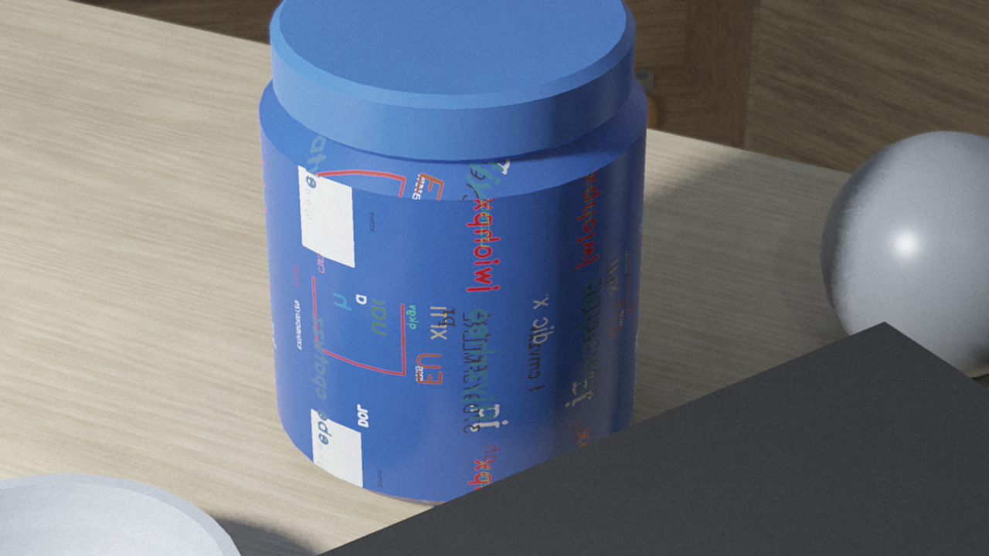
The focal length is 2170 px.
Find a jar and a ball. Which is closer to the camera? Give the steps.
Jar: at (452, 235), depth ≈ 42.1 cm
Ball: at (915, 246), depth ≈ 47.1 cm
Depths: 42.1 < 47.1
Closer to the camera: jar
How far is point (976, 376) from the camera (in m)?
0.492
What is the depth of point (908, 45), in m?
2.074
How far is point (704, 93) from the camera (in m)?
2.409
